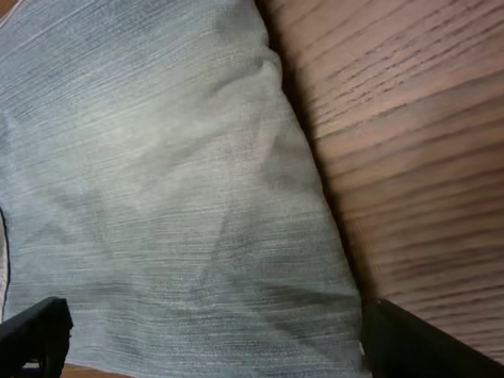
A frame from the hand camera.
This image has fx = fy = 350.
- offset to the denim near (144,171), gripper frame (millimetres): left by 39, up by 2 and forward by 104
